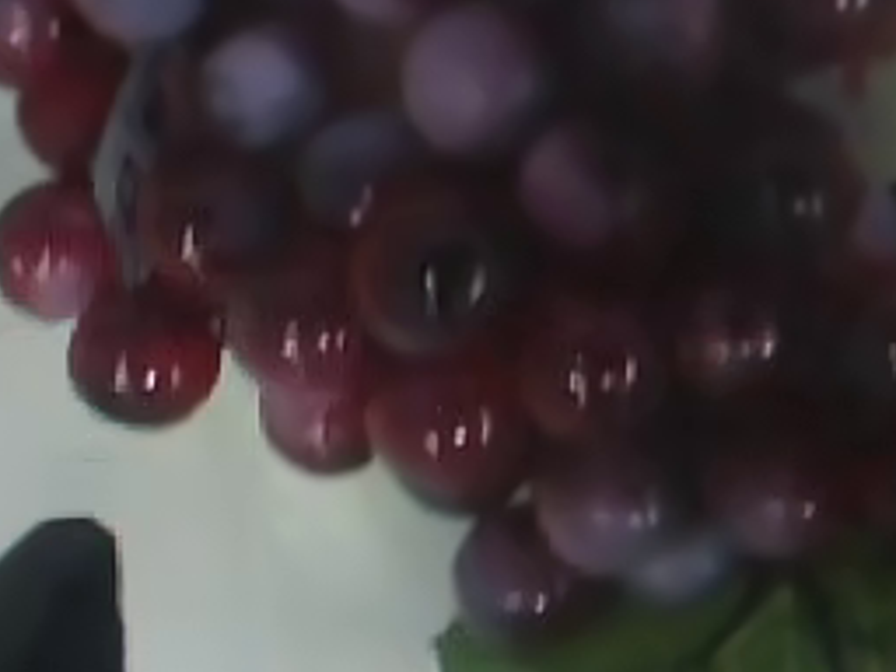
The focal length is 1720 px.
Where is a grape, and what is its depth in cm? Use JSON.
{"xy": [474, 71], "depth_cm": 18.3}
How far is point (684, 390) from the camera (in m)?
0.188
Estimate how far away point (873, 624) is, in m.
0.212
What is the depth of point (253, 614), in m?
0.241
